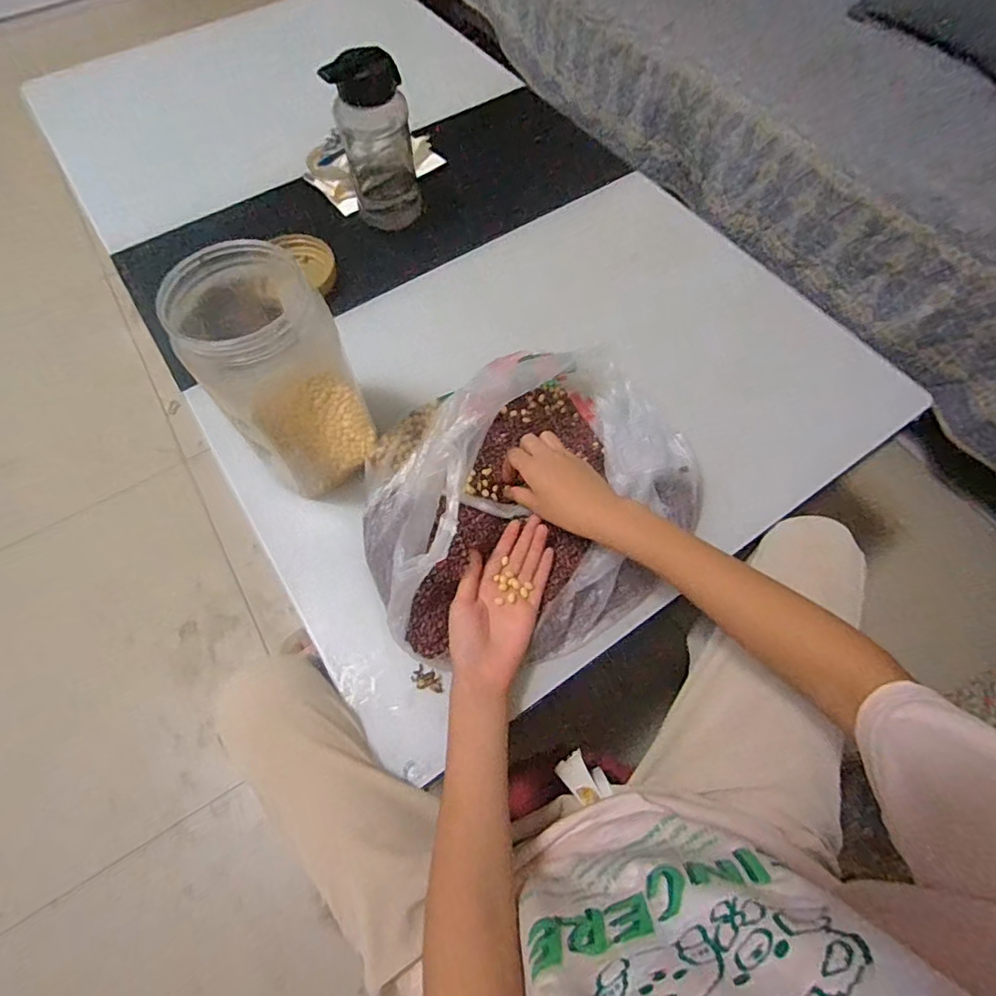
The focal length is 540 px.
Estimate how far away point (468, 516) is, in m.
0.441
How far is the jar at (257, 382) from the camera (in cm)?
48.3
